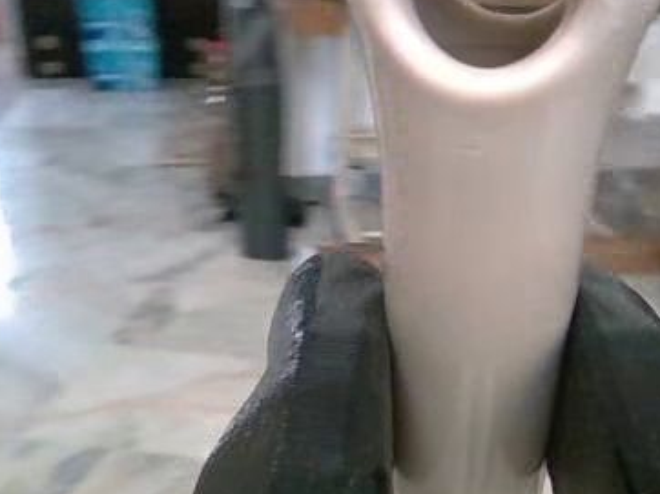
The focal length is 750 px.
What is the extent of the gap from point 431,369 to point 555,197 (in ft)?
0.08

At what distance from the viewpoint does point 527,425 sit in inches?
3.18

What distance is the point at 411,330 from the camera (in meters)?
0.08

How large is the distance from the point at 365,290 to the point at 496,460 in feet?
0.08

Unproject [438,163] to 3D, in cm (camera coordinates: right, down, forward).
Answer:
(1.0, -0.7, 6.5)

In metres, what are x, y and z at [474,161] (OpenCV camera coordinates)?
(0.013, -0.007, 0.064)

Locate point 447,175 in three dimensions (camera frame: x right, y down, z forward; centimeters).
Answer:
(1.1, -0.6, 6.5)

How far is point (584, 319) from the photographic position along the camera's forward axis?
78 mm

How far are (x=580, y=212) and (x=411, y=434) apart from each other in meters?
0.03

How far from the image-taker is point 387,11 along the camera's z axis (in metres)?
0.06

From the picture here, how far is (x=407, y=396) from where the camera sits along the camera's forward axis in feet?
0.27

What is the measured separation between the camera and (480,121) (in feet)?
0.20

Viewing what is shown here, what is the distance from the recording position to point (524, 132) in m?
0.06

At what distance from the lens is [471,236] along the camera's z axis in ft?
0.22

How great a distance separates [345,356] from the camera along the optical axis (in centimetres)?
7.4
